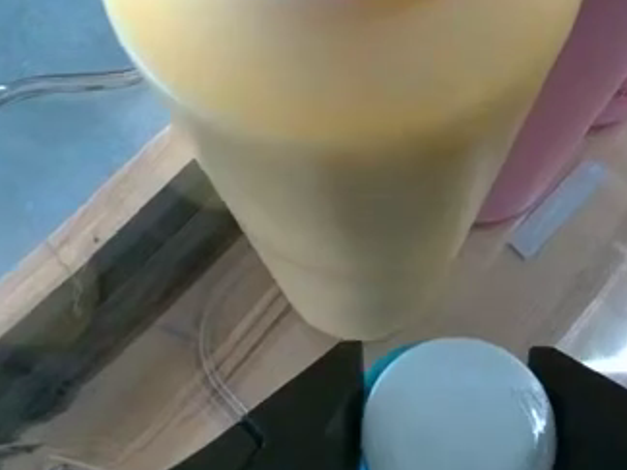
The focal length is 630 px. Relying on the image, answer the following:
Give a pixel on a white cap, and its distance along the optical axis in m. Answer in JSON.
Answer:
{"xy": [457, 443], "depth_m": 0.079}

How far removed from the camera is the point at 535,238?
185mm

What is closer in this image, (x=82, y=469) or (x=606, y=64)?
(x=606, y=64)

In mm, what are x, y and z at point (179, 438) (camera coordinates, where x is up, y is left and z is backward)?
(-58, 38, -181)

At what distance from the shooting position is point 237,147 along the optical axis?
0.058m

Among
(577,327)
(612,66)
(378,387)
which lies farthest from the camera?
(577,327)

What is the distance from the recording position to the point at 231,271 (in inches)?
7.57

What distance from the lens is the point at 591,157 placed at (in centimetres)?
19.1

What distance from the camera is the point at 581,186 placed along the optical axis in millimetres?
188

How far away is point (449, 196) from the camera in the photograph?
7.2 cm

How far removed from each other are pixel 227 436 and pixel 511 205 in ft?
0.398

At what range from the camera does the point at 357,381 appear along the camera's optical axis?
89mm

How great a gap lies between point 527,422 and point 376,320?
63 millimetres

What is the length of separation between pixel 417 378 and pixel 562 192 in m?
0.126

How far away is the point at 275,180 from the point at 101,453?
0.148 metres

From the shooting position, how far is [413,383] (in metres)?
0.084

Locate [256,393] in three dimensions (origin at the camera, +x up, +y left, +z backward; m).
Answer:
(-0.046, 0.016, -0.182)

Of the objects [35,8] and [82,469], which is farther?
[35,8]
